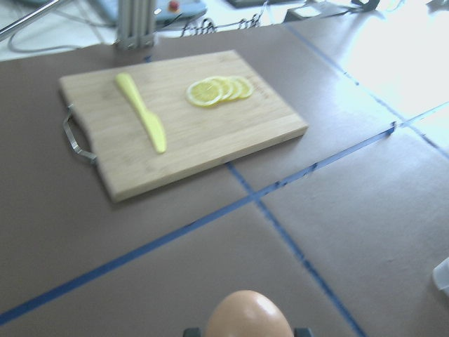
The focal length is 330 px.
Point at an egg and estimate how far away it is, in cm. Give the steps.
Position in the image: (245, 314)
Endpoints: (212, 313), (282, 313)
Size in the image = 282 - 212 = 70 px
Real size ≈ 3.4 cm
Distance from the camera = focal length * real size / size in the image = 330 * 3.4 / 70 = 16.0 cm
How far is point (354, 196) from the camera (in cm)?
48.4
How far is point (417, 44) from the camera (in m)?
0.946
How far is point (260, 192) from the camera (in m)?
0.452
